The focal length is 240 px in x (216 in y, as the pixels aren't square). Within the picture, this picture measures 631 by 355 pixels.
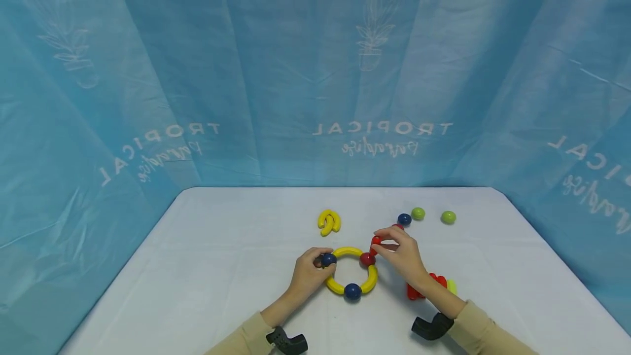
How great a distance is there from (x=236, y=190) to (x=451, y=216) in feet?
2.096

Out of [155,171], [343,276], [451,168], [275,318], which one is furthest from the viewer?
[451,168]

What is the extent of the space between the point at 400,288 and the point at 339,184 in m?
0.385

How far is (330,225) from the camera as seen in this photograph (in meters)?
0.626

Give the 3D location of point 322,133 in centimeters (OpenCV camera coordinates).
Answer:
(0.4, -13.3, 65.5)

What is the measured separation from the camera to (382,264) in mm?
546

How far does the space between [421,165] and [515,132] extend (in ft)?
0.790

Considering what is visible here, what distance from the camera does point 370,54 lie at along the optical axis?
0.536 metres

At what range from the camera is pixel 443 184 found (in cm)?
79.8

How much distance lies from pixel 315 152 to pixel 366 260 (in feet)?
1.155

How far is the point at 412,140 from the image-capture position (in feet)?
2.162

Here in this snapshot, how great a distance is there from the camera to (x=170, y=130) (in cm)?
64.1

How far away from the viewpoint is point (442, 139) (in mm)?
658

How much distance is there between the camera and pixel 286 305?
43.4 cm

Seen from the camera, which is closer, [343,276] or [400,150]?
[343,276]

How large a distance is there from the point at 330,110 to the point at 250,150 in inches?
10.55

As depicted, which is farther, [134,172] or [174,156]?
[174,156]

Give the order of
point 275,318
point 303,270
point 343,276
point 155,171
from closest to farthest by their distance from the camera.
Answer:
point 275,318
point 303,270
point 343,276
point 155,171

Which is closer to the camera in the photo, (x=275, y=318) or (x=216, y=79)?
(x=275, y=318)

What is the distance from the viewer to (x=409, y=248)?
43.1 centimetres

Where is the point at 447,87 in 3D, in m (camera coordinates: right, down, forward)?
(0.300, -0.236, 0.568)

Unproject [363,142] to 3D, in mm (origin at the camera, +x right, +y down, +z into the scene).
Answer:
(121, -110, 687)

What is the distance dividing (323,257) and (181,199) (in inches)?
19.48
